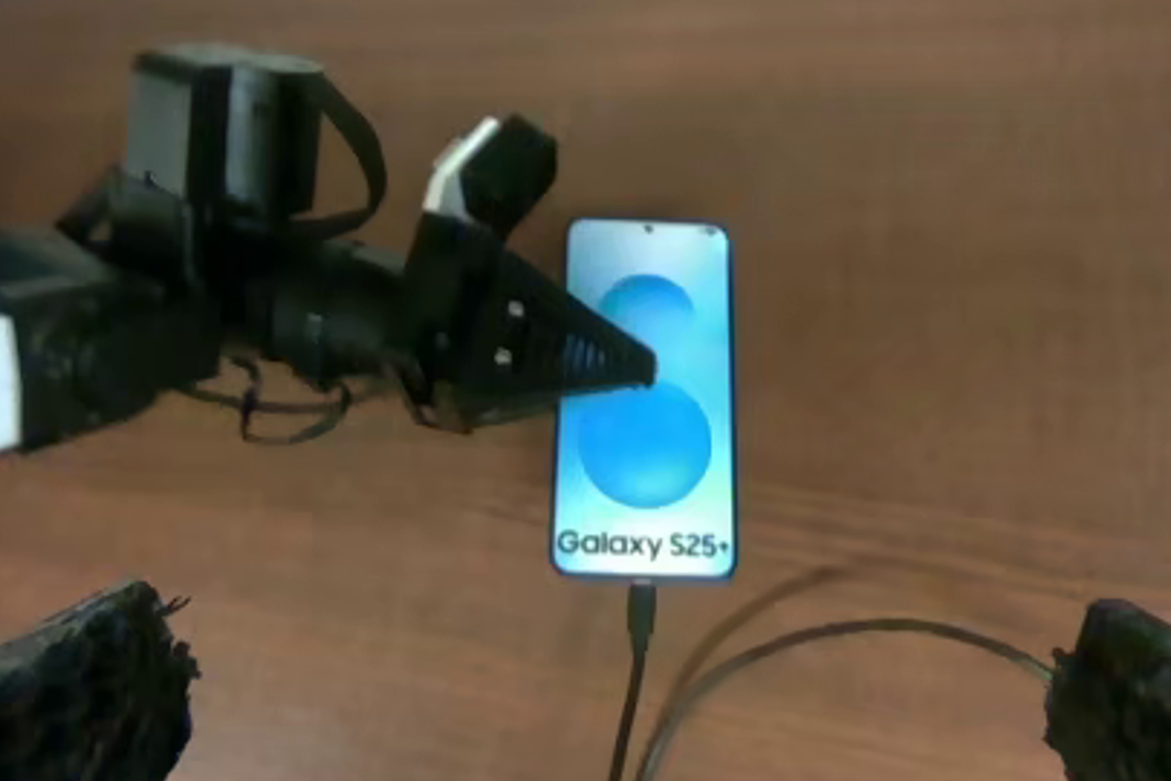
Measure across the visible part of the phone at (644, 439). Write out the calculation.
Physical size ≈ 15.9 cm
Edge pixels: (644, 221), (644, 577)
Apparent size = 577 - 221 = 356 px
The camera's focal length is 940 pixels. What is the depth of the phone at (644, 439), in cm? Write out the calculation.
Depth = focal length × physical size / apparent size = 940 × 15.9 / 356 = 42.0 cm
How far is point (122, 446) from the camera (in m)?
0.561
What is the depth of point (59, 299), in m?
0.291
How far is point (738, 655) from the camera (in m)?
0.413
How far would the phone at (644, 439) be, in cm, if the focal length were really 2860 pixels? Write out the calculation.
Depth = focal length × physical size / apparent size = 2860 × 15.9 / 356 = 127.7 cm
